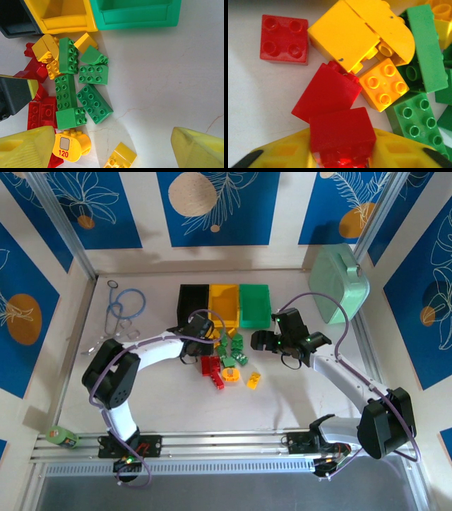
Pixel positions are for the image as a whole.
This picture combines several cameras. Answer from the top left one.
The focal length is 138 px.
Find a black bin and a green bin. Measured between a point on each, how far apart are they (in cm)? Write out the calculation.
Black bin: at (13, 29), depth ≈ 29.9 cm
Green bin: at (136, 22), depth ≈ 19.8 cm
Offset across the image ≈ 25.2 cm
Depth offset = 29.9 − 19.8 = 10.1 cm
Total distance = √(offset across the image² + depth offset²) = √(25.2² + 10.1²) = 27.1 cm
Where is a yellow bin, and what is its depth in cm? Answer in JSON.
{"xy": [66, 25], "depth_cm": 24.2}
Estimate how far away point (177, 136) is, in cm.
8.6
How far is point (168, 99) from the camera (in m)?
0.204
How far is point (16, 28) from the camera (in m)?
0.293
